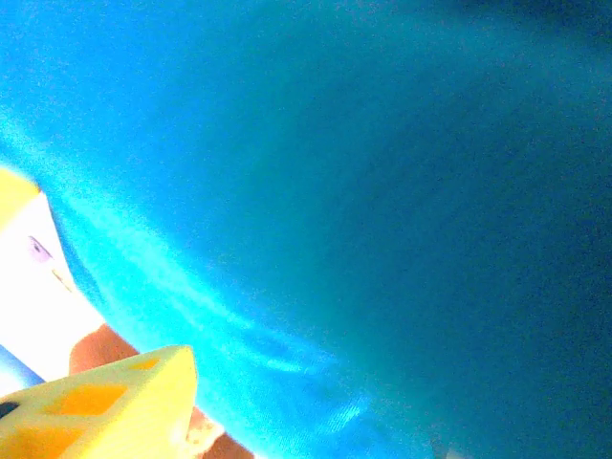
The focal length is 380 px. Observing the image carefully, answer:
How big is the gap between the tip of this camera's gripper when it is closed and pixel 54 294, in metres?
0.725

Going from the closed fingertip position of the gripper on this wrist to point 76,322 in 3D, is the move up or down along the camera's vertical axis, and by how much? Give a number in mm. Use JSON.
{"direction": "down", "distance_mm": 140}

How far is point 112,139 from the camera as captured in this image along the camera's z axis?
4.73 inches

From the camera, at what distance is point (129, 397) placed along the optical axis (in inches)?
2.58

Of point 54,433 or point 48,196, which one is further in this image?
point 48,196

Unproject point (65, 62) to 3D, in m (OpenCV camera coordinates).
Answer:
(-0.077, -0.054, 0.120)

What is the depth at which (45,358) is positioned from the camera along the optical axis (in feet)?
2.166

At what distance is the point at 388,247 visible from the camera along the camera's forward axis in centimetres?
8.9

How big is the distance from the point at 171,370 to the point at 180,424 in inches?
0.59

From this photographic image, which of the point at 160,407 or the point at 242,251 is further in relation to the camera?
the point at 242,251

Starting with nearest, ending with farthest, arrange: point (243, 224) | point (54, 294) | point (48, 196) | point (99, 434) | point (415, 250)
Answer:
point (99, 434) < point (415, 250) < point (243, 224) < point (48, 196) < point (54, 294)

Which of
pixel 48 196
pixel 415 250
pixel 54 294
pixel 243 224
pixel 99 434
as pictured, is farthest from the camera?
pixel 54 294

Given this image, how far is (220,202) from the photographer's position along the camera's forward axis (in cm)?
10.8

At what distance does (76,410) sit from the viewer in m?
0.070

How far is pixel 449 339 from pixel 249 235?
58 mm

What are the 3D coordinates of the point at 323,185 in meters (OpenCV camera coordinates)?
(0.005, -0.011, 0.092)

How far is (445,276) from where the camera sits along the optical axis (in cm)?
8.4

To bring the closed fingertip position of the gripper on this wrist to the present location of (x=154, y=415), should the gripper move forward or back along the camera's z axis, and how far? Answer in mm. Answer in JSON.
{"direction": "back", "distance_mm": 24}

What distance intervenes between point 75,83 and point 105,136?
0.065ft

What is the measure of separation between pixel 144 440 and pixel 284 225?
57 mm

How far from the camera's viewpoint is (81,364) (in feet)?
1.071

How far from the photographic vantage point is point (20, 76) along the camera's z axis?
0.130 m

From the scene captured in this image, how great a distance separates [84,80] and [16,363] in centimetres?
70.9

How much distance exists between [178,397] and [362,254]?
0.175ft

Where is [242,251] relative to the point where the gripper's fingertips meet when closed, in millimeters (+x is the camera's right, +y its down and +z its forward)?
(-19, -27, 15)

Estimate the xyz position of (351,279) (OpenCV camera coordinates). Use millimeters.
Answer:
(12, 13, 95)

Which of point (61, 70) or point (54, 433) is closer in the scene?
point (54, 433)
